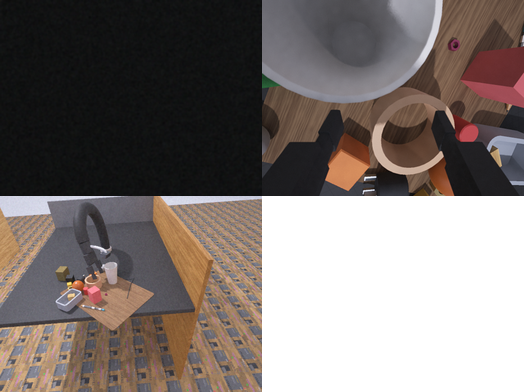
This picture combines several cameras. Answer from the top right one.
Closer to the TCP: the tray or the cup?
The cup.
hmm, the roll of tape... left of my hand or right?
Right.
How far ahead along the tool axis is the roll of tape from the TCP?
17 millimeters.
